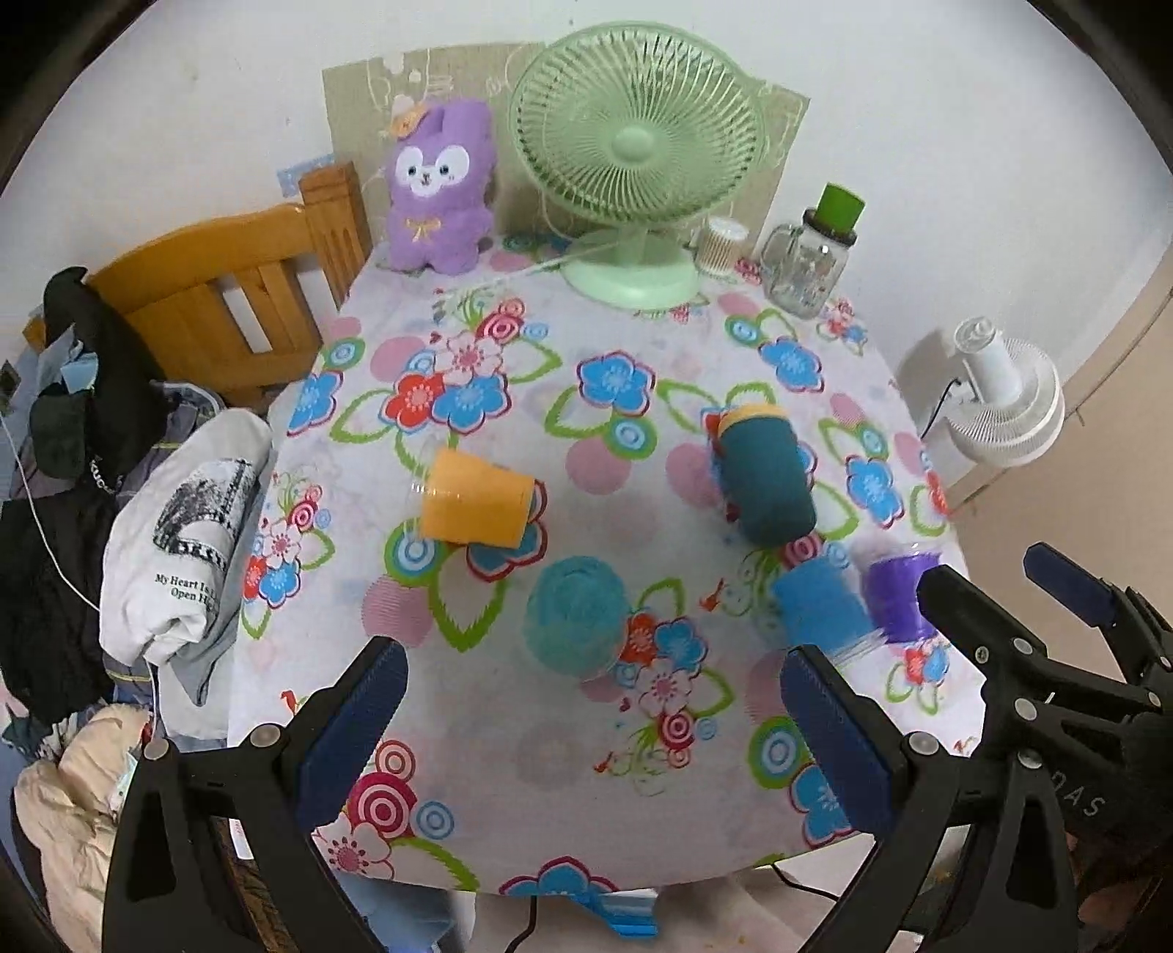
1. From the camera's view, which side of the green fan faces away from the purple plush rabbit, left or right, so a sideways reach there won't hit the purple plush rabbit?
right
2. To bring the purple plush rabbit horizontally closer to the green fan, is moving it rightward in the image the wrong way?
no
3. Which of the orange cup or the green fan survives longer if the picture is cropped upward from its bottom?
the green fan
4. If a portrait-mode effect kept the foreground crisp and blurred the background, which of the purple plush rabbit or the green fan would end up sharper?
the green fan
